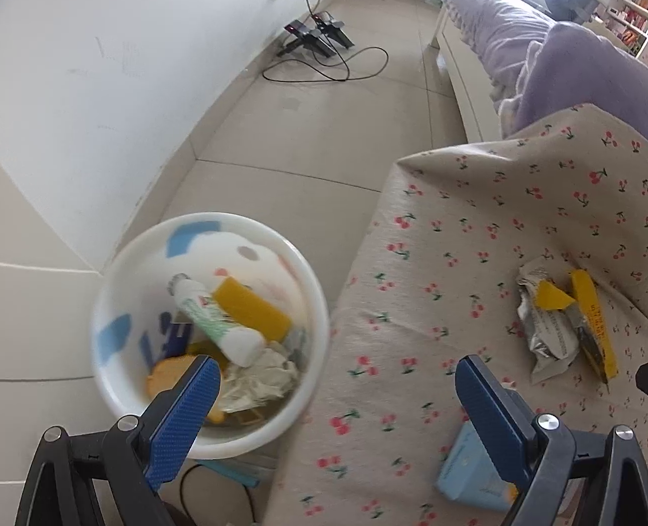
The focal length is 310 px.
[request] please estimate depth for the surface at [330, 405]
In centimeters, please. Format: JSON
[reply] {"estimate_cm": 18.3}
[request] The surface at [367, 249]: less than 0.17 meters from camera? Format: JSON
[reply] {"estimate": false}
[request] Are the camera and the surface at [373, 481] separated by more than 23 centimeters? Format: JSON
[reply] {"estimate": false}
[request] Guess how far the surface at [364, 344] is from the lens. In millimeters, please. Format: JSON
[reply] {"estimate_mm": 202}
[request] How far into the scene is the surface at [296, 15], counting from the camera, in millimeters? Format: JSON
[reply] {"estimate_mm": 1072}
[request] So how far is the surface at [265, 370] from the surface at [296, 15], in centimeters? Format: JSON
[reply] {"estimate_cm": 149.1}
